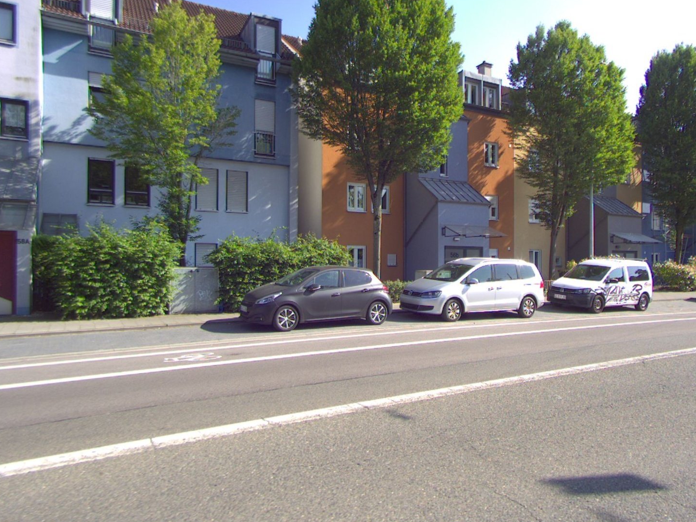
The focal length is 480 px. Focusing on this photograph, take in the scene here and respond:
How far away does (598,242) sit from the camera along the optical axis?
84.2ft

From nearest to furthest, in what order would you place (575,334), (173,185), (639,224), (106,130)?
(575,334), (106,130), (173,185), (639,224)

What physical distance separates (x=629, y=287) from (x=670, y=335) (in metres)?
8.90

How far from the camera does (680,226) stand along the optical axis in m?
32.0

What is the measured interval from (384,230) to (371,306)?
32.9 feet

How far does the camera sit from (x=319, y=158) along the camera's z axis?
20581mm

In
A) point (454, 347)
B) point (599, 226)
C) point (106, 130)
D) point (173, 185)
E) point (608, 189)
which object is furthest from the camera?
point (608, 189)

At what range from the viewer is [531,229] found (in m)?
26.5

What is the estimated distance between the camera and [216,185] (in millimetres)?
17728

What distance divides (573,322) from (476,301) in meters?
2.63

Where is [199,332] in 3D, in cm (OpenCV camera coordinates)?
(-324, 151, 1035)

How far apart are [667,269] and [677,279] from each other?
705 millimetres

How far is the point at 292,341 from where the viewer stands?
30.4 ft

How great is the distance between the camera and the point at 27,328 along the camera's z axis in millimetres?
10317

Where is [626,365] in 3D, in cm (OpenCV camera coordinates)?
(387, 140, 665)

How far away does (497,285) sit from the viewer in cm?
1411

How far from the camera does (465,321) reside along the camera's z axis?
1287cm

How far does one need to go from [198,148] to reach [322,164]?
7160 mm

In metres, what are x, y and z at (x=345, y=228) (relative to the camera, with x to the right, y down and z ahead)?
(-0.14, -1.39, 21.09)

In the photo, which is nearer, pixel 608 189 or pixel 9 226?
pixel 9 226

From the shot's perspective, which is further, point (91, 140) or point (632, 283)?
point (632, 283)

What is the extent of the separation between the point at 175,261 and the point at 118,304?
275 centimetres
